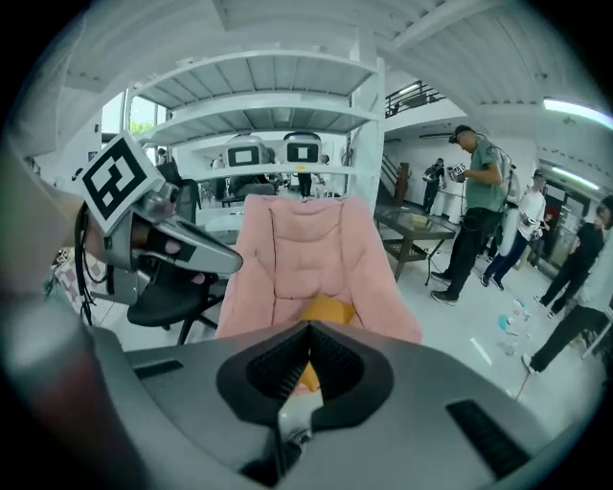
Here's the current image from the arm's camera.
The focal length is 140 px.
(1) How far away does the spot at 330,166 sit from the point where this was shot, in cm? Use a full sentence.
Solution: The distance between the lens and the spot at 330,166 is 89.3 cm.
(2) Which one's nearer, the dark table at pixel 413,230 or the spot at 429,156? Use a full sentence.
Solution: Out of the dark table at pixel 413,230 and the spot at 429,156, closest to the camera is the dark table at pixel 413,230.
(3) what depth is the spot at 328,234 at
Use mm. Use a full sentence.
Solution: The distance from the camera to the spot at 328,234 is 734 mm.
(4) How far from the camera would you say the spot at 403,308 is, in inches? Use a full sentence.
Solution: The z-distance from the camera to the spot at 403,308 is 15.9 in.
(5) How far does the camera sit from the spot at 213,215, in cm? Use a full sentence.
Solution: The camera is separated from the spot at 213,215 by 117.6 cm.
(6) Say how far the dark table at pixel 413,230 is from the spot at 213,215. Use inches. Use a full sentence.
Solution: Going straight from the dark table at pixel 413,230 to the spot at 213,215 covers 66.4 in.
